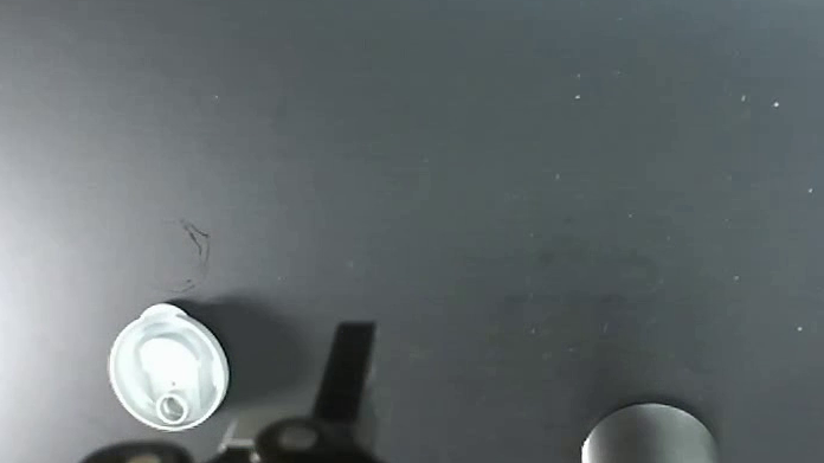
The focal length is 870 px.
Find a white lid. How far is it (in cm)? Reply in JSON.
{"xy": [167, 367], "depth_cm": 62.6}
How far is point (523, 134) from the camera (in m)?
0.560
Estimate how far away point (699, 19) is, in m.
0.524
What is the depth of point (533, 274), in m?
0.589
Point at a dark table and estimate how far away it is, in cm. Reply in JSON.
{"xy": [461, 69], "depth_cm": 55.1}
